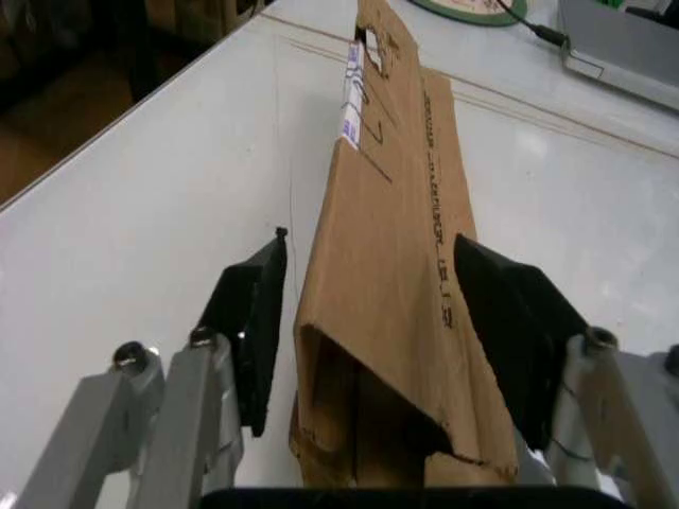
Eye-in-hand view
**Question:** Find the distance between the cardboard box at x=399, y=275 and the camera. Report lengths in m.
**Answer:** 0.135 m

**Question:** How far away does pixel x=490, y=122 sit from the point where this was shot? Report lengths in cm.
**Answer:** 28.3 cm

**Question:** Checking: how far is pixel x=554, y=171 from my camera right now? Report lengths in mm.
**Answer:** 259 mm

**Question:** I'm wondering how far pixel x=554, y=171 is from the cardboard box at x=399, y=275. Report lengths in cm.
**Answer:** 19.5 cm

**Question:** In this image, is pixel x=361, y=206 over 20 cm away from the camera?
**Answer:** no

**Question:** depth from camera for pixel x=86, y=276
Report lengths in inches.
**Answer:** 6.3 in

